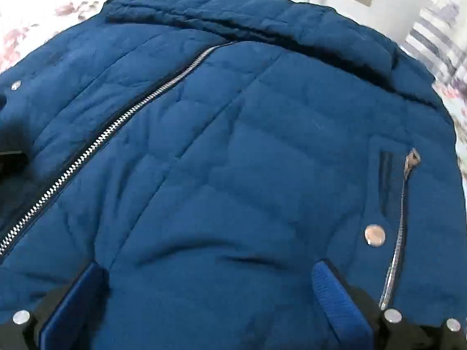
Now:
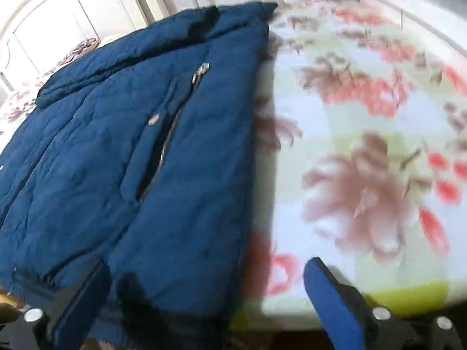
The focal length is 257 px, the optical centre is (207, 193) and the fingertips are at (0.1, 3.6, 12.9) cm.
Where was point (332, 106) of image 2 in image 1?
out of view
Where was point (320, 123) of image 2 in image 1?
out of view
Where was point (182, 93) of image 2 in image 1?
[400, 192]
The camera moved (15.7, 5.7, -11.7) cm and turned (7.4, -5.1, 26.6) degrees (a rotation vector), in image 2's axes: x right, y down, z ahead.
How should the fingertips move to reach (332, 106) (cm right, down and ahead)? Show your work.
In image 1: out of view, so can't triangulate
Depth ≈ 18.7 cm
Right of the camera ≈ 10.4 cm
Down from the camera ≈ -7.2 cm
Offset = (right, down, depth) - fingertips = (10.4, -7.2, 18.7) - (0.1, 3.6, 12.9) = (10.3, -10.8, 5.8) cm
If I closed now, would that point be between the fingertips? no
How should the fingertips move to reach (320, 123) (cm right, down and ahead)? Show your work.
In image 1: out of view, so can't triangulate
Depth ≈ 17.9 cm
Right of the camera ≈ 8.7 cm
Down from the camera ≈ -5.4 cm
Offset = (right, down, depth) - fingertips = (8.7, -5.4, 17.9) - (0.1, 3.6, 12.9) = (8.6, -9.0, 5.0) cm
If I closed now, would that point be between the fingertips? no
